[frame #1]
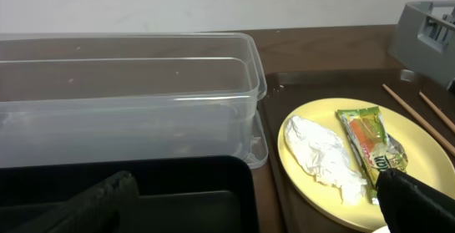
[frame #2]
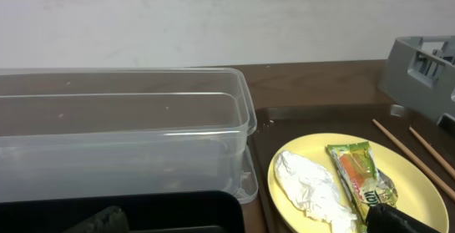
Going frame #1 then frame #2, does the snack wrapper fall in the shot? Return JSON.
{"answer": "yes"}
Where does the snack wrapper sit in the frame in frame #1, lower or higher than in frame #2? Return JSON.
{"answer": "higher"}
